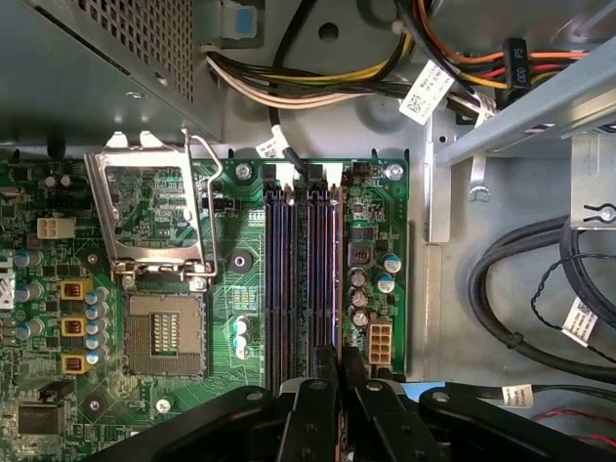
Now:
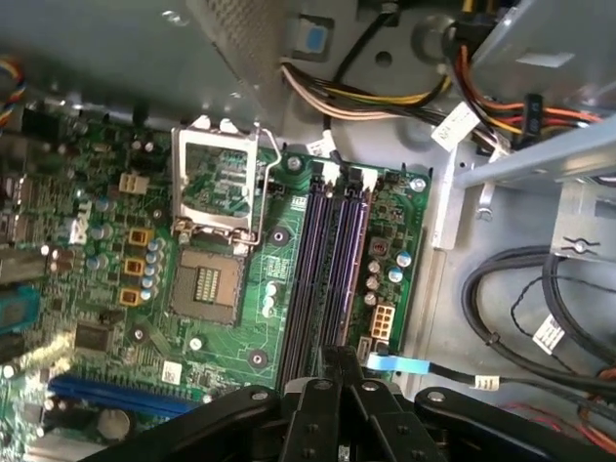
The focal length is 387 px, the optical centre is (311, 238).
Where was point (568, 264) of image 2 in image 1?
[590, 236]
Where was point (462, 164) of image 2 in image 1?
[442, 138]
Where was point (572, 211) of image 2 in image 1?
[589, 172]
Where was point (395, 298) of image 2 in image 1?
[391, 311]
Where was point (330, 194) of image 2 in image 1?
[291, 201]
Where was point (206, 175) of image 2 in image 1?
[142, 203]
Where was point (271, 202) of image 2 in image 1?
[225, 222]
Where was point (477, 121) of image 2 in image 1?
[451, 82]
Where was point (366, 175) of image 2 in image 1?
[329, 170]
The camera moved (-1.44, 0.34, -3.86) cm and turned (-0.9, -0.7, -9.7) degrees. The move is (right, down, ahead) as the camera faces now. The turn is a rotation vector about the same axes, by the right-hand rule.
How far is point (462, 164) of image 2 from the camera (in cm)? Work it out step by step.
Match in image 1: (442, 138)
Lens distortion: small
Corrected for the turn = (442, 138) rotated by (0.9, 0.7, 9.7) degrees = (463, 155)
Disparity in y = 155 - 164 = -9 px, too small to triangulate
Depth by eye ≈ 22.3 cm
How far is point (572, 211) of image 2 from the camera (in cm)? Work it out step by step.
Match in image 1: (589, 172)
Lens distortion: small
Corrected for the turn = (589, 172) rotated by (0.9, 0.7, 9.7) degrees = (605, 214)
Disparity in x = 605 - 572 = 33 px
Pixels from centre = 605 - 311 = 294 px
Depth = (focal length · move right - pixels from centre · move ahead) / disparity = (387 · (-1.44) - 294 · (-3.86)) / 33 = (-557.28 - (-1134.84)) / 33 = 577.56 / 33 = 17.5 cm
